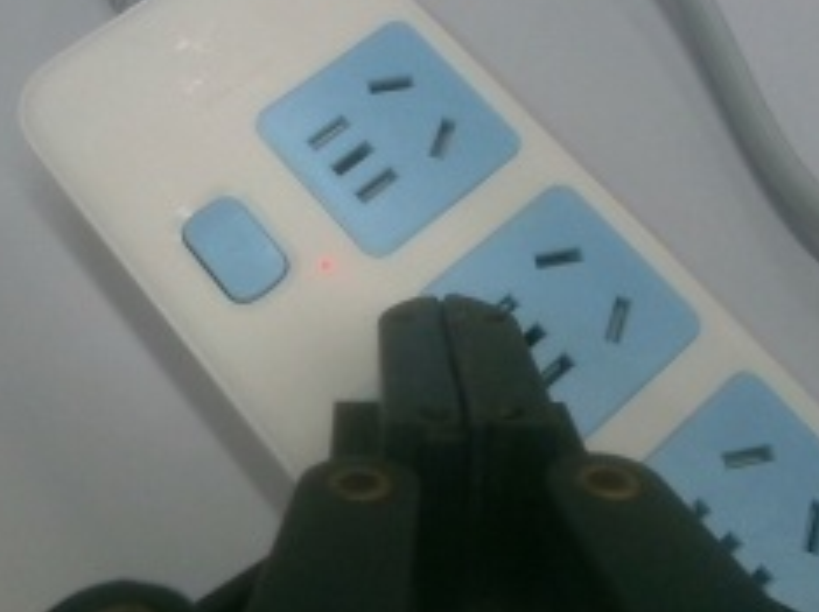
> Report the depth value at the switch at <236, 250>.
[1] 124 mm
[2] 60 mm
1
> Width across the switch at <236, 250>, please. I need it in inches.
0.4 in
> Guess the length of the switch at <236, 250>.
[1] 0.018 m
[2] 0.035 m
1
